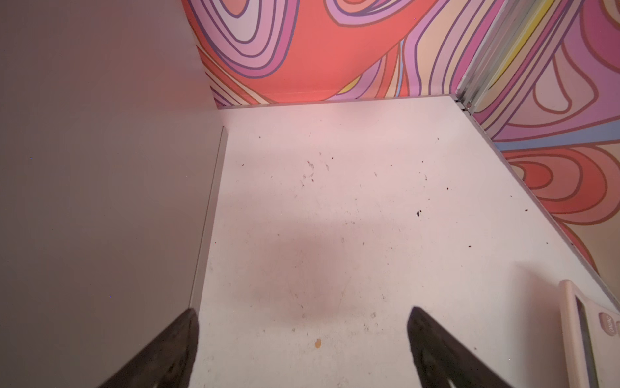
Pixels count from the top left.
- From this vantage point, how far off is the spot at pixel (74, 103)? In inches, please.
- 4.4 inches
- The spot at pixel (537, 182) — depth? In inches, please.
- 15.2 inches
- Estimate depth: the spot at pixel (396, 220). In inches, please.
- 11.9 inches
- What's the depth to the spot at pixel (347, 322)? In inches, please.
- 9.1 inches
